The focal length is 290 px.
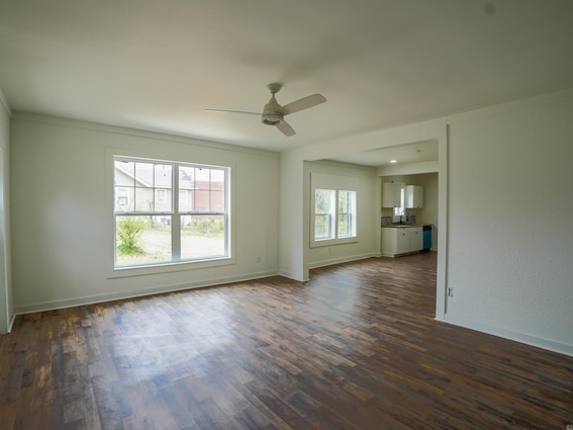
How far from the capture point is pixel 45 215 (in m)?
3.77

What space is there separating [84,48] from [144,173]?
105 inches

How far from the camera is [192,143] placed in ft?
16.3

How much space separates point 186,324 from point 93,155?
2737mm

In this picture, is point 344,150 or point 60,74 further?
point 344,150

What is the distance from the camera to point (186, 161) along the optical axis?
16.2 feet

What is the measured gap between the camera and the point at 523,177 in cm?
325

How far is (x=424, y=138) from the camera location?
3.98 meters

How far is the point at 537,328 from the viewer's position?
10.4 ft

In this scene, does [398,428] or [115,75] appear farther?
[115,75]

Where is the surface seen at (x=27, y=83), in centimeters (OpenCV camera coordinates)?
(-252, -128, 276)

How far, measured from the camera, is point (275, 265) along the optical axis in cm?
620

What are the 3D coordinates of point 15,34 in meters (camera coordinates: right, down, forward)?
(-1.90, -1.26, 1.98)

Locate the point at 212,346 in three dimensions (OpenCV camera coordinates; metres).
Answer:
(-0.75, 1.33, 2.94)

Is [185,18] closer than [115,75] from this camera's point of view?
Yes

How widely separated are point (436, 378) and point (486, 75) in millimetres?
2616

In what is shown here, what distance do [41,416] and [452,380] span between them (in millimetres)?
3017

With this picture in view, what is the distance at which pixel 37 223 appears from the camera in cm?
372

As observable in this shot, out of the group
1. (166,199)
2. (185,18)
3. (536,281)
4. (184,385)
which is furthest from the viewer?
(166,199)

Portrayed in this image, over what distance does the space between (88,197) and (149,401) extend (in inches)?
123

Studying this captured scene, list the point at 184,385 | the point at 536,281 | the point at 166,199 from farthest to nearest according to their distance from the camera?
the point at 166,199, the point at 536,281, the point at 184,385

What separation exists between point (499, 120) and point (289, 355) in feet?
11.1

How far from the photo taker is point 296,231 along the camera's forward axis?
18.9 ft
